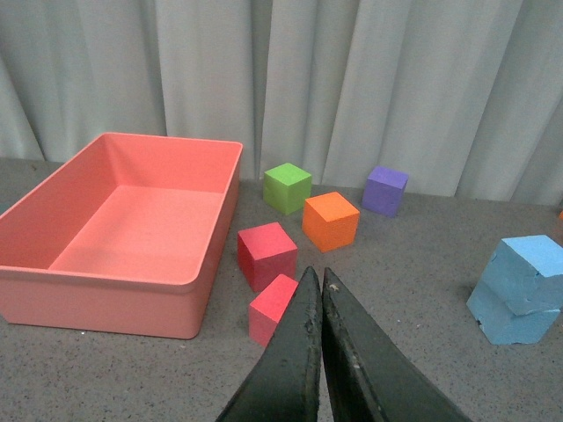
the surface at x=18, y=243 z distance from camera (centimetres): 41.1
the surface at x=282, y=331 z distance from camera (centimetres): 7.2
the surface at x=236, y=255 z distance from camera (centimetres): 51.6
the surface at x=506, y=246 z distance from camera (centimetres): 37.7
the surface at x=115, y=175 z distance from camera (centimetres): 63.4
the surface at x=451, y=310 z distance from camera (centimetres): 45.3
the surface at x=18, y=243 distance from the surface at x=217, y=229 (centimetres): 23.5
